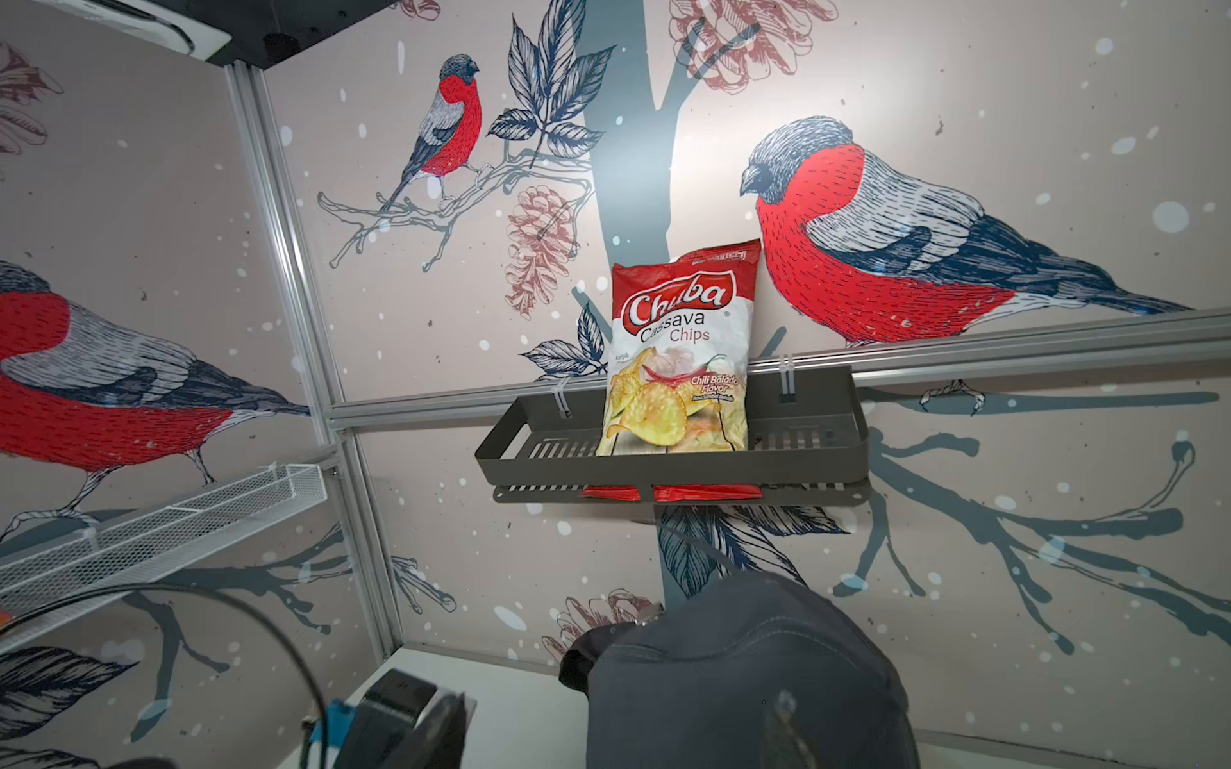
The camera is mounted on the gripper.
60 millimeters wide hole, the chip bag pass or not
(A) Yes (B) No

B

